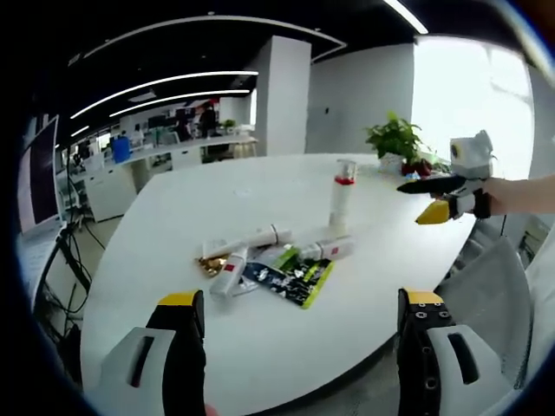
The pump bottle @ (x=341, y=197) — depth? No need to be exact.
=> 38 cm.
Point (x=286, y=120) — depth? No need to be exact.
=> 260 cm.
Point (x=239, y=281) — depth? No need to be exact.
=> 28 cm.
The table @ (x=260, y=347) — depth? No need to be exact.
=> 18 cm.
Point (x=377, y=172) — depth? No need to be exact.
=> 99 cm.
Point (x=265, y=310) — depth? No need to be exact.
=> 24 cm.
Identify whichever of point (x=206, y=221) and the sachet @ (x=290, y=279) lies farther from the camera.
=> Point (x=206, y=221).
